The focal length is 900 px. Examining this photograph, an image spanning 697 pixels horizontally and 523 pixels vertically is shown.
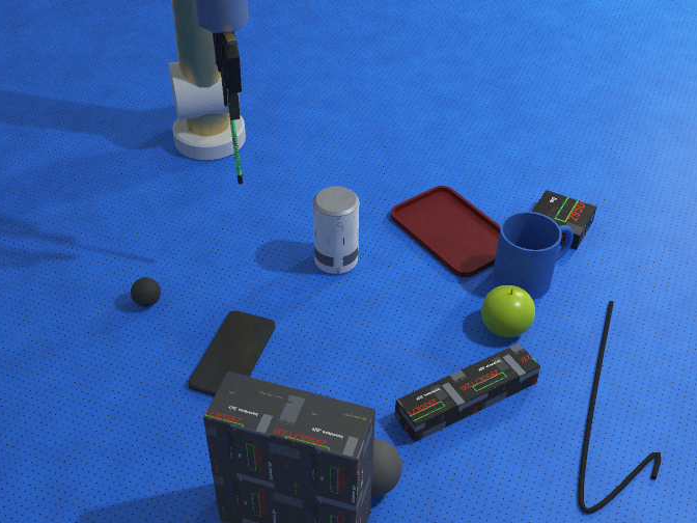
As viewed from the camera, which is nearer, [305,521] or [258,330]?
[305,521]

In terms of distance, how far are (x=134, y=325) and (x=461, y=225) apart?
530mm

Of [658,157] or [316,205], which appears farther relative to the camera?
[658,157]

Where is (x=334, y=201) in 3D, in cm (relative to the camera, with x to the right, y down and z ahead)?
(-2.0, -8.5, 129.2)

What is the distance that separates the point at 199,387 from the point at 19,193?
1.783 ft

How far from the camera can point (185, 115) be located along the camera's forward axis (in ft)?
4.95

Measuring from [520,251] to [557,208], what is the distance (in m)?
0.20

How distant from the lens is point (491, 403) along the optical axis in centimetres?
117.9

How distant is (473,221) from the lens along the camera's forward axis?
4.745ft

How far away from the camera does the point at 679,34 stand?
1.89 metres

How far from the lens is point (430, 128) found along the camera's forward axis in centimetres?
163.9

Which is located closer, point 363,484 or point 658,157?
point 363,484

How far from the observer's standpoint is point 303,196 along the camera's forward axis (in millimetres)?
1493

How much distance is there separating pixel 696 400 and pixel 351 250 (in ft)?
1.68

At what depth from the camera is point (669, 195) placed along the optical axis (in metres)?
1.50

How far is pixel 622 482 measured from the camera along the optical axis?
1.09 m

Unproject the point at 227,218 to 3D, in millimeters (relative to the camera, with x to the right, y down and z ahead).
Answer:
(-195, -69, 1451)
